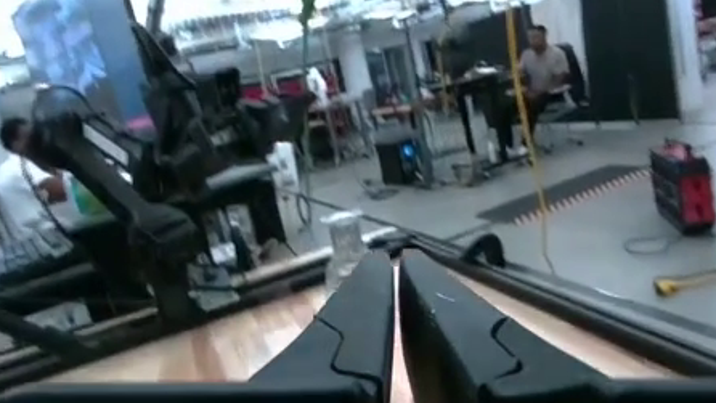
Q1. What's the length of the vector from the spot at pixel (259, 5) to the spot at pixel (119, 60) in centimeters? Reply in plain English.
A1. ~457.9 centimetres

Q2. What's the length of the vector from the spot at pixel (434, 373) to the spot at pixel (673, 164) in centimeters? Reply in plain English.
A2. ~322.0 centimetres

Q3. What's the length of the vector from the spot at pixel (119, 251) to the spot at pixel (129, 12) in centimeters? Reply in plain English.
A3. ~45.5 centimetres

